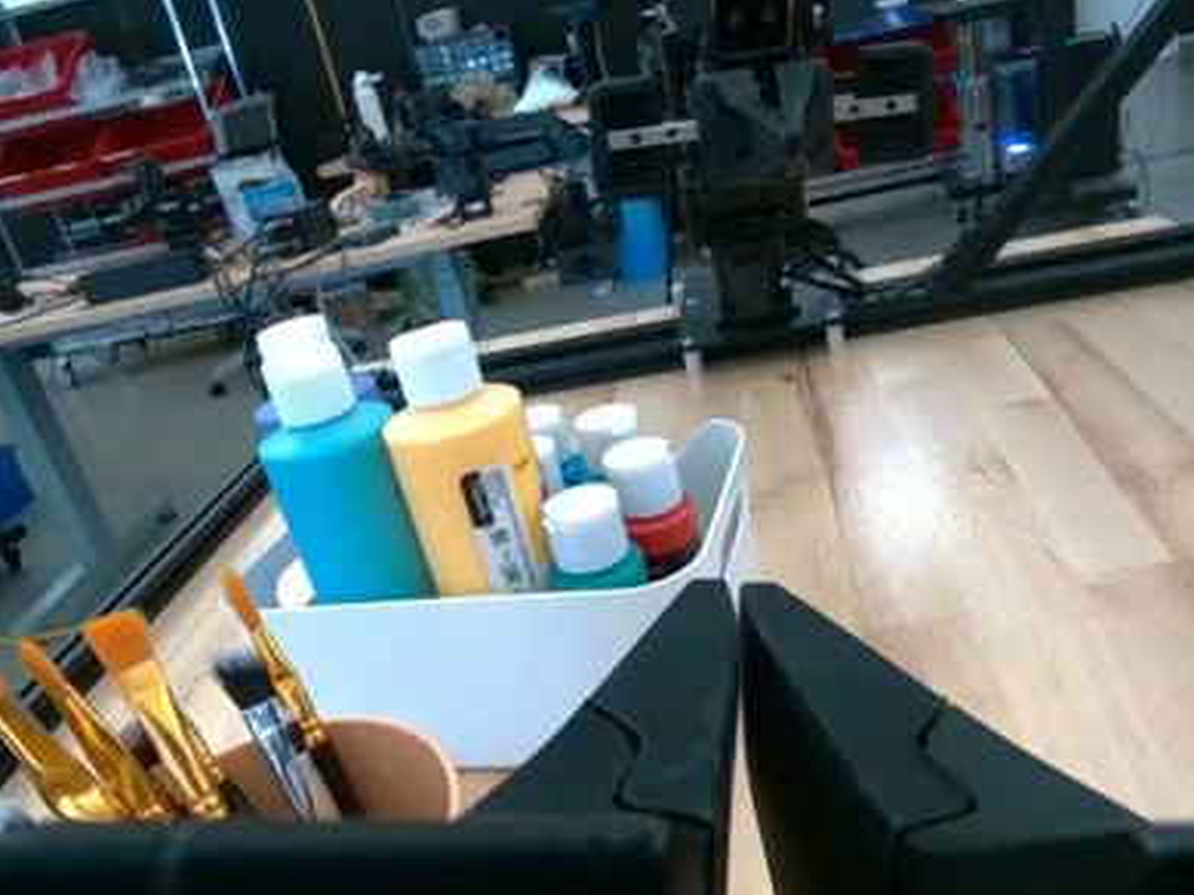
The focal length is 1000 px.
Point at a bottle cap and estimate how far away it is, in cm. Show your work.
Location: (435, 361)
Edges: (399, 376), (475, 353)
Size in pixels = √((475 − 399)² + (376 − 353)²) = 79 px
True size ≈ 2.6 cm
Depth = focal length × true size ÷ size in pixels = 1000 × 2.6 ÷ 79 = 32.9 cm
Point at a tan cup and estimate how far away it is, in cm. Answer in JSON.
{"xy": [401, 773], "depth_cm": 20.7}
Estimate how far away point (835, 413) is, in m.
0.628
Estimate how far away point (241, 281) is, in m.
2.130
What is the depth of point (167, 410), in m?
4.121
